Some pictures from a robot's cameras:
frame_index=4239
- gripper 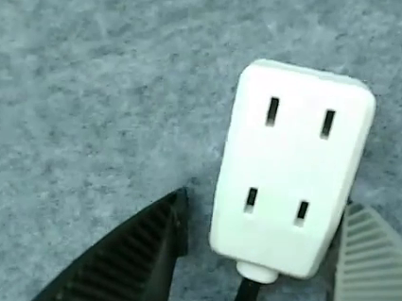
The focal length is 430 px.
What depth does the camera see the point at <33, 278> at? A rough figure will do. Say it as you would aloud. Fourteen centimetres
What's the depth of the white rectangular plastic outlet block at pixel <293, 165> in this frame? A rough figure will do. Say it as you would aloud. Ten centimetres
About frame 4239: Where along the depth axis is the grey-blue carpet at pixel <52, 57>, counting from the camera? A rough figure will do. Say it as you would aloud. Eleven centimetres
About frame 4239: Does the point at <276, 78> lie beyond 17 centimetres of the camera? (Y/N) N
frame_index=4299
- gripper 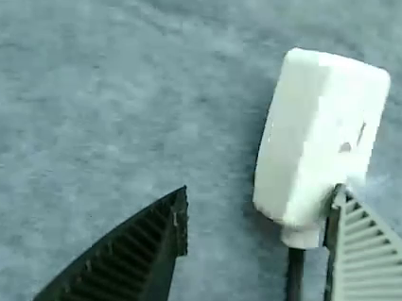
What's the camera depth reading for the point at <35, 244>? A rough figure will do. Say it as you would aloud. Fifteen centimetres
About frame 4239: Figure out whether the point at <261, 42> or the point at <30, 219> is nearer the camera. The point at <261, 42>
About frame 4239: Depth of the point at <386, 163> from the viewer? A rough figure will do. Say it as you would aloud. Eleven centimetres
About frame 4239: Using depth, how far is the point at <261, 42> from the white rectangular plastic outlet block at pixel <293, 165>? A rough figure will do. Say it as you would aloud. Three centimetres
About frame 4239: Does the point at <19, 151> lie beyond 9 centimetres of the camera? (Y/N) Y
